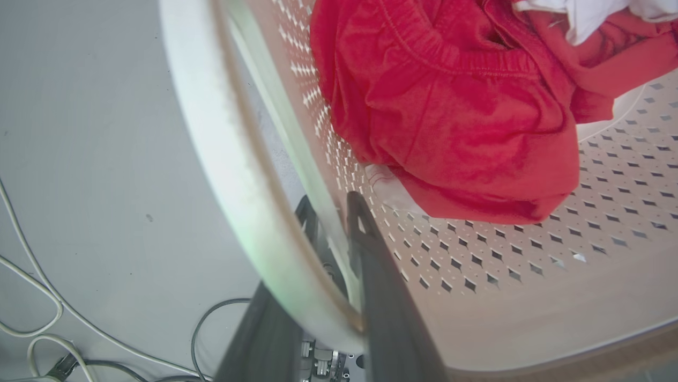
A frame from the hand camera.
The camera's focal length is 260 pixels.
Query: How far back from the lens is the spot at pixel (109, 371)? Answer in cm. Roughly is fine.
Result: 50
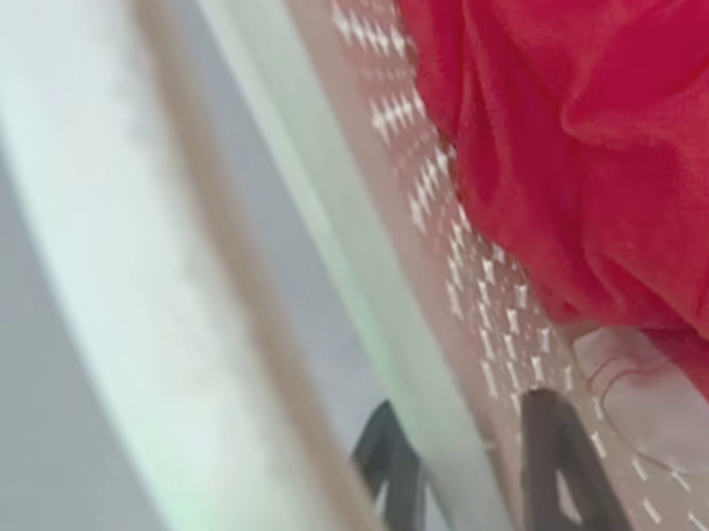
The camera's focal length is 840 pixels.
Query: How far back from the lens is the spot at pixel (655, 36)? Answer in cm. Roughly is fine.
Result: 16
